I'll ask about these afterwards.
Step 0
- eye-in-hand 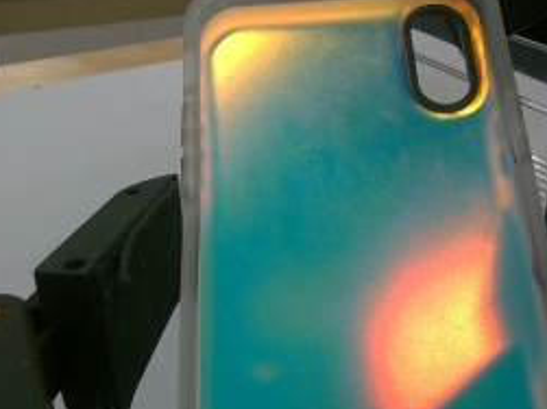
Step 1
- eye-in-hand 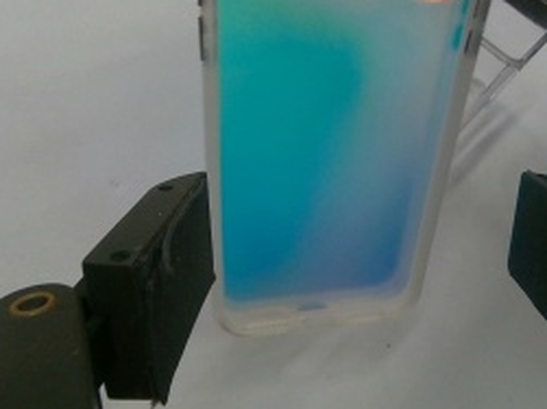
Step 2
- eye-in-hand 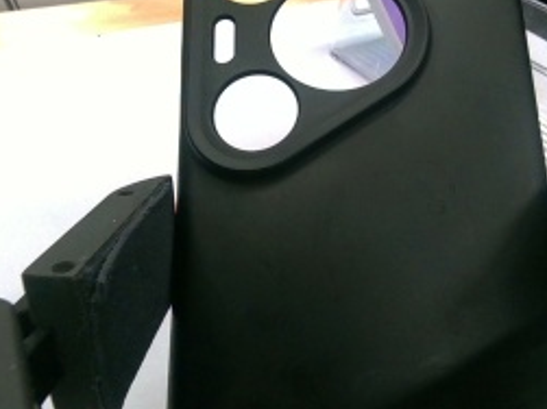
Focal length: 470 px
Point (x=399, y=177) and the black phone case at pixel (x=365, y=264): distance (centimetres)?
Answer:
1.9 cm.
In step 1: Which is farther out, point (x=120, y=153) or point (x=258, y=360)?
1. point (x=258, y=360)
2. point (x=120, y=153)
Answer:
2
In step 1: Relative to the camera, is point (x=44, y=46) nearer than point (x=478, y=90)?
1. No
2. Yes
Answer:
2
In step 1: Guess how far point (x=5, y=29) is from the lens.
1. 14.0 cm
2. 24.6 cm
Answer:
2
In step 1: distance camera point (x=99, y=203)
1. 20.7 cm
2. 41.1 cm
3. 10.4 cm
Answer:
1
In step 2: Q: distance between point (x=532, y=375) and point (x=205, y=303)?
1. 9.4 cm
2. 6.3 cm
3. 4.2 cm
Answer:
2
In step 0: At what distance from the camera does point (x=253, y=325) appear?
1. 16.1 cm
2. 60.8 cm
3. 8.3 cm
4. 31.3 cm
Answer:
3
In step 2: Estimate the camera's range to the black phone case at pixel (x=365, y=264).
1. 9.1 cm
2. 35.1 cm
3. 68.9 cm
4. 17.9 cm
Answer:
1
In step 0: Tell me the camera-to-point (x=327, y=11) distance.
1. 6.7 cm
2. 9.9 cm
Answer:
2
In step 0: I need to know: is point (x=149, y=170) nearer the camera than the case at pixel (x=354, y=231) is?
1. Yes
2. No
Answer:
2
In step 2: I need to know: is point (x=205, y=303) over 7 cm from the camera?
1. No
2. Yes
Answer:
2
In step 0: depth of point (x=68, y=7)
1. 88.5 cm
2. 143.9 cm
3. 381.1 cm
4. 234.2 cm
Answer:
2
